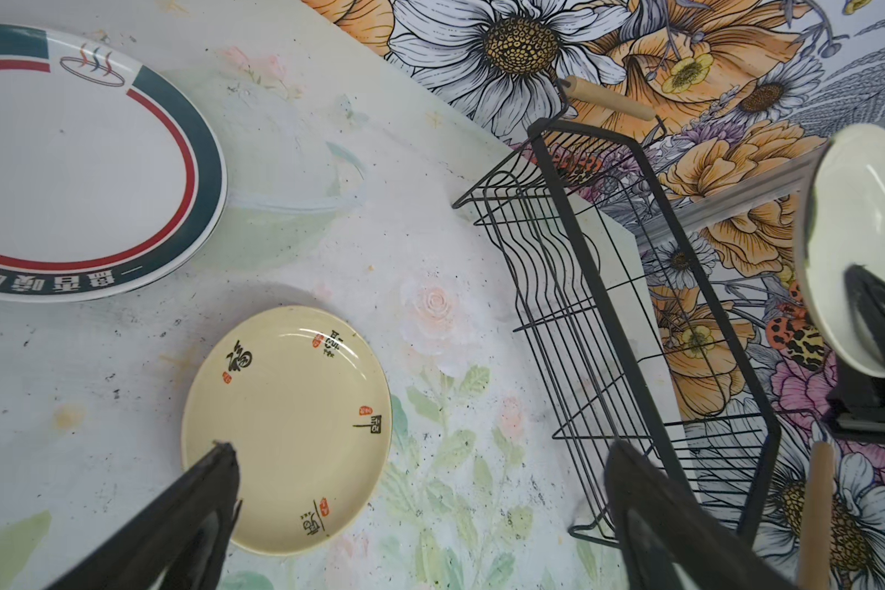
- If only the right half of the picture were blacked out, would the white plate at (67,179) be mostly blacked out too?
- no
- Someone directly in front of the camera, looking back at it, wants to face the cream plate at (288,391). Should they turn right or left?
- right
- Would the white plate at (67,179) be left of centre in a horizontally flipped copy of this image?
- no
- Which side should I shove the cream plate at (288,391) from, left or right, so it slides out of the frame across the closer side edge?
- right
